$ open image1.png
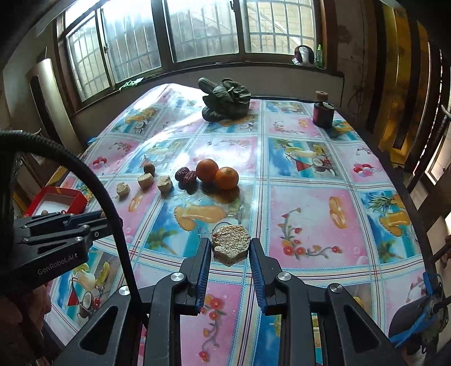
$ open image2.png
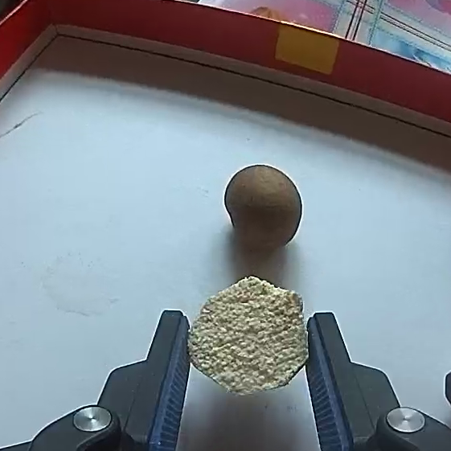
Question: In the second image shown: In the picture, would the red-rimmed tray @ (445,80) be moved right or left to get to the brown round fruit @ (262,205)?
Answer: Left.

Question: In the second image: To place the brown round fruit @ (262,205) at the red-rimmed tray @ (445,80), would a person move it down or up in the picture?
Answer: Up.

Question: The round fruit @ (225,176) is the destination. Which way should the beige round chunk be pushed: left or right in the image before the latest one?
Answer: Right.

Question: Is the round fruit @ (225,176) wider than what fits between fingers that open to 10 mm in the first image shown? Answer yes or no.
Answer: Yes.

